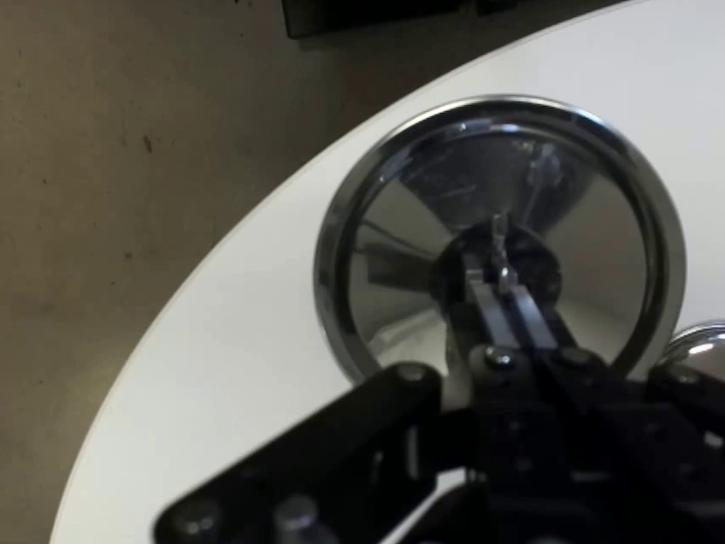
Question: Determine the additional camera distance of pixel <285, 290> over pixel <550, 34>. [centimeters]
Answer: Approx. 4.4 centimeters.

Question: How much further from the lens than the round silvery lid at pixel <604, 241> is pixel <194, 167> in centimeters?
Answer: Approx. 94.8 centimeters.

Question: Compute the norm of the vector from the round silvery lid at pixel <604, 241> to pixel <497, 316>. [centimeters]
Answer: Approx. 6.0 centimeters.

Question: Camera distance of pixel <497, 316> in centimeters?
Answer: Approx. 14.9 centimeters.

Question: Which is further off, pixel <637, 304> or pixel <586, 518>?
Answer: Pixel <637, 304>.

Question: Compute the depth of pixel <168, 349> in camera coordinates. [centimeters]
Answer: Approx. 35.2 centimeters.

